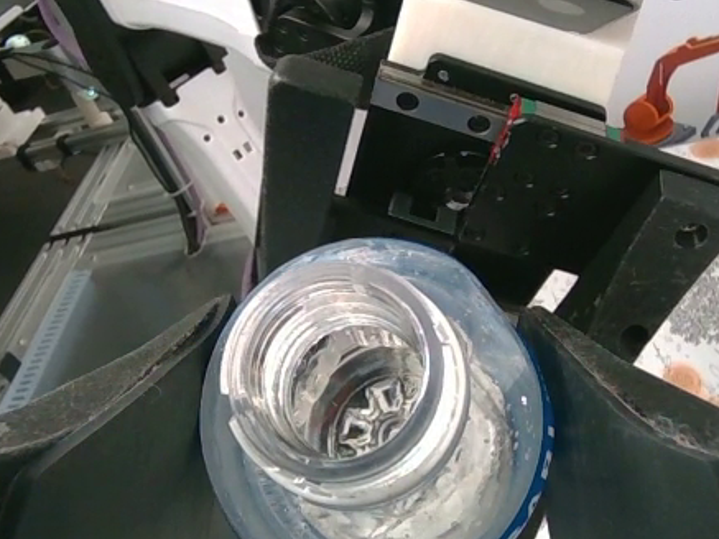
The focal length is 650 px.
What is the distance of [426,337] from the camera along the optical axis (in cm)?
10.7

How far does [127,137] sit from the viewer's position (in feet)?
4.155

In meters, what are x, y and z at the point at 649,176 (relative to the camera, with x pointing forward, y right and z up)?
(0.161, 0.074, 0.024)

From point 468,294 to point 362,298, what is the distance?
0.063ft

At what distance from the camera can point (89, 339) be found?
855 millimetres

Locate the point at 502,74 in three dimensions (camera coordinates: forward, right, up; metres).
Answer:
(0.167, 0.038, 0.052)

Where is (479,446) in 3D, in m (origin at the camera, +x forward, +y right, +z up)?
(0.108, 0.020, -0.029)

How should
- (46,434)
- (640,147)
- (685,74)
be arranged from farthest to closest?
1. (685,74)
2. (640,147)
3. (46,434)

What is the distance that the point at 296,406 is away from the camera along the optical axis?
0.365 ft

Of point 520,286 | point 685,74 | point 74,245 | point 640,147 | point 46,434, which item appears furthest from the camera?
point 74,245

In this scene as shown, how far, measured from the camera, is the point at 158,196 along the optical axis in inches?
41.76

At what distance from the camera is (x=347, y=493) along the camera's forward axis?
10.1 cm

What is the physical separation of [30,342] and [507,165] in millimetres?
872

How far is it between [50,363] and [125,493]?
0.842 meters

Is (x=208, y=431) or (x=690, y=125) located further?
(x=690, y=125)

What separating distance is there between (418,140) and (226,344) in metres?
0.090

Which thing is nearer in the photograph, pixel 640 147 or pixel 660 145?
pixel 640 147

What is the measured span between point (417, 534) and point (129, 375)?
0.052m

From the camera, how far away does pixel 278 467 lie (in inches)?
4.04

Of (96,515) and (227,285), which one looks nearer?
(96,515)

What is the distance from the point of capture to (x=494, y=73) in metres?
0.167

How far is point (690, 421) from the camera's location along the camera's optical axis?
0.263 ft
